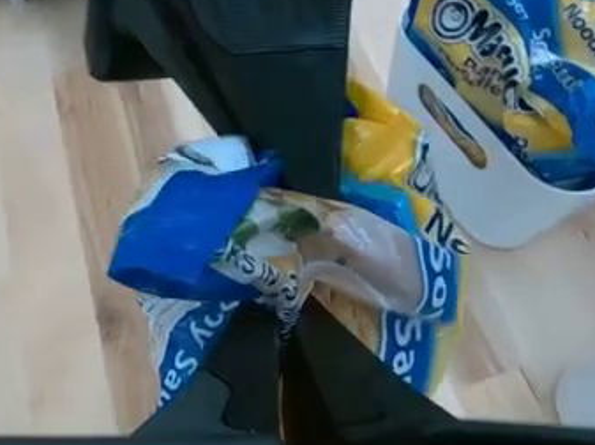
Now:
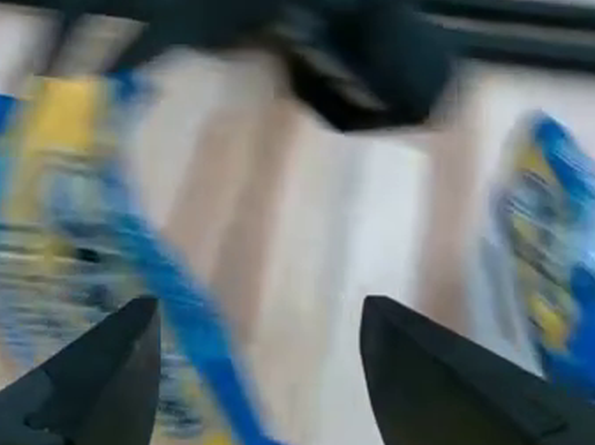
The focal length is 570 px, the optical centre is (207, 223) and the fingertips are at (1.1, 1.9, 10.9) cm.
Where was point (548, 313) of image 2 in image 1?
[524, 122]
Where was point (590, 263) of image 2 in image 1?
[542, 58]
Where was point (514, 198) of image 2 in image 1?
[442, 28]
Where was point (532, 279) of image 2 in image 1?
[490, 98]
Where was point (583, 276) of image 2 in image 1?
[543, 72]
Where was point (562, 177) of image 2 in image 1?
out of view
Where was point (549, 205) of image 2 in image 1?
[482, 19]
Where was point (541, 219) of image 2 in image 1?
[478, 37]
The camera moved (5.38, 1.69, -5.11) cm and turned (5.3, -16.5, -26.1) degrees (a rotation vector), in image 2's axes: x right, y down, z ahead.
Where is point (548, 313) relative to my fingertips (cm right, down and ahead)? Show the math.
In image 1: (524, 122)
Lens distortion: small
Without the rotation = (524, 122) rotated by (-5.3, 16.5, 26.1) degrees = (787, 386)
Shift in x = 787 - 548 = 239 px
Pixels from centre = 787 - 207 = 580 px
Depth = (focal length * move right - pixels from centre * move ahead) / shift = (570 * 5.38 - 580 * (-5.11)) / 239 = (3066.6 - (-2963.8)) / 239 = 6030.4 / 239 = 25.2 cm
Right of the camera = (x - centre x) * depth / focal length = (548 - 207) * 25.2 / 570 = 15.1 cm
Down from the camera = (y - centre y) * depth / focal length = (313 - 223) * 25.2 / 570 = 4.0 cm
From the fingertips = (right, down, depth) - fingertips = (15.1, 4.0, 25.2) - (1.1, 1.9, 10.9) = (14.0, 2.1, 14.3) cm
Between the fingers? no
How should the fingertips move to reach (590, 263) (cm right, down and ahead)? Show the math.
In image 1: (542, 58)
Lens distortion: small
Without the rotation = (542, 58) rotated by (-5.3, 16.5, 26.1) degrees = (847, 324)
Shift in x = 847 - 590 = 257 px
Pixels from centre = 847 - 207 = 640 px
Depth = (focal length * move right - pixels from centre * move ahead) / shift = (570 * 5.38 - 640 * (-5.11)) / 257 = (3066.6 - (-3270.4)) / 257 = 6337 / 257 = 24.7 cm
Right of the camera ~ 16.8 cm
Down from the camera ~ 1.8 cm
From the fingertips = (right, down, depth) - fingertips = (16.8, 1.8, 24.7) - (1.1, 1.9, 10.9) = (15.7, -0.1, 13.8) cm
Between the fingers? no
